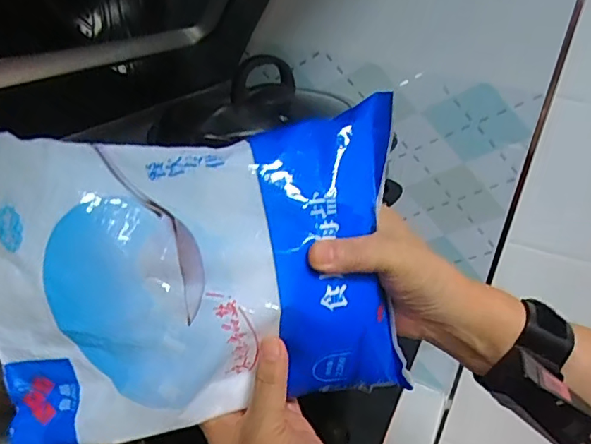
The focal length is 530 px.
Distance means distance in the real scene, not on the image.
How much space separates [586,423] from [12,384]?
1.204 feet

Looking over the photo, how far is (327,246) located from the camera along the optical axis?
321mm

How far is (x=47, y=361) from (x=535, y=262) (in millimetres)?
1039

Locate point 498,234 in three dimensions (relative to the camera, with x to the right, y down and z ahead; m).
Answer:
(0.289, 0.017, 0.757)

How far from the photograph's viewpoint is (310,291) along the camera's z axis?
1.081ft

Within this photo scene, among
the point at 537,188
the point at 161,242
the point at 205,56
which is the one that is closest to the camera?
the point at 161,242

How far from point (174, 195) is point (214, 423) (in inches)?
5.89

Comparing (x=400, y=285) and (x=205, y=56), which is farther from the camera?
(x=205, y=56)

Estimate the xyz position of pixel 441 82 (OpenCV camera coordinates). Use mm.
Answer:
(191, -181, 706)

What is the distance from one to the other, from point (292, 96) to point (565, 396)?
1.365 ft

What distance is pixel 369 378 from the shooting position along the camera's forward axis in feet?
1.23

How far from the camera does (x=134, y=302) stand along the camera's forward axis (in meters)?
0.33

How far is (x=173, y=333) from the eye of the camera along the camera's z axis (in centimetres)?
32.7

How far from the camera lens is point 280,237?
1.068 feet

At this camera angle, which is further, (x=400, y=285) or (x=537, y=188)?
(x=537, y=188)

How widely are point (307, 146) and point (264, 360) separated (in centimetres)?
13.7

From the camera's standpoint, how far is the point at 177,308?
0.32 metres

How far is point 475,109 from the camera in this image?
2.272 ft

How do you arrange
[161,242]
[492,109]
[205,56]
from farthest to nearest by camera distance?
[205,56], [492,109], [161,242]

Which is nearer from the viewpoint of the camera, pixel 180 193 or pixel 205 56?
pixel 180 193

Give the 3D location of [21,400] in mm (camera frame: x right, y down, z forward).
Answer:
(-185, 120, 357)

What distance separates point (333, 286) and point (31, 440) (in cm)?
22.6

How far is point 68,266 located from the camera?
1.053ft
